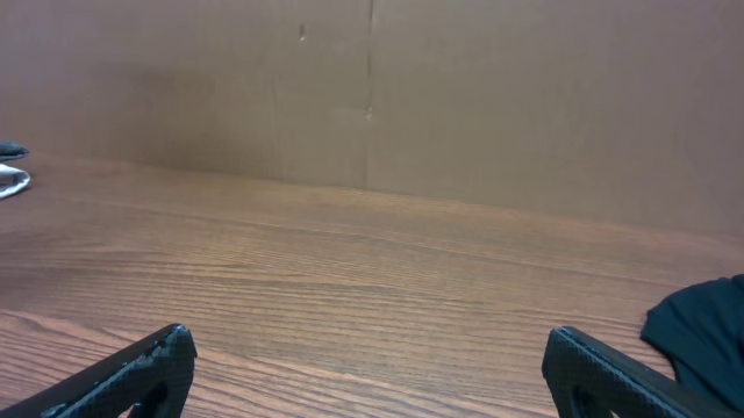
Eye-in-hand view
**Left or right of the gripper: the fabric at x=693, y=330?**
Right.

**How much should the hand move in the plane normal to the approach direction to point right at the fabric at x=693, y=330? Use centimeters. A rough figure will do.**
Right 31 cm, then down 19 cm.

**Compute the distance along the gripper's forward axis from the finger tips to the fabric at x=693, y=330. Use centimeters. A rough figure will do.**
Roughly 21 cm.

